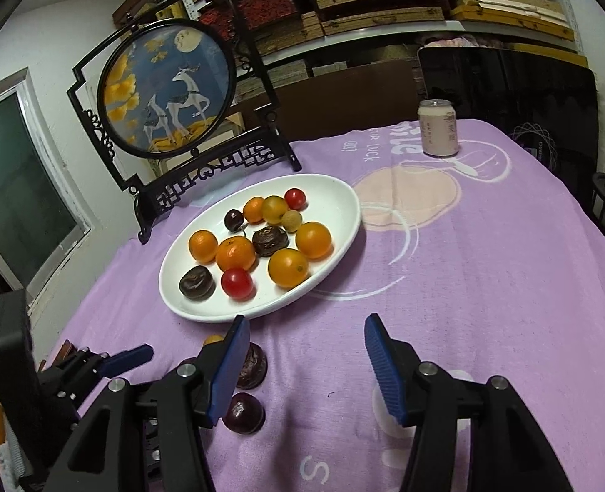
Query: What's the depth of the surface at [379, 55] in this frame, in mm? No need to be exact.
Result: 861 mm
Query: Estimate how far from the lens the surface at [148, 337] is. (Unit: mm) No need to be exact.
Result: 254 mm
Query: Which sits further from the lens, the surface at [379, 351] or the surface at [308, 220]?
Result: The surface at [308, 220]
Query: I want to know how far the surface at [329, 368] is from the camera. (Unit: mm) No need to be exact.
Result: 172 mm
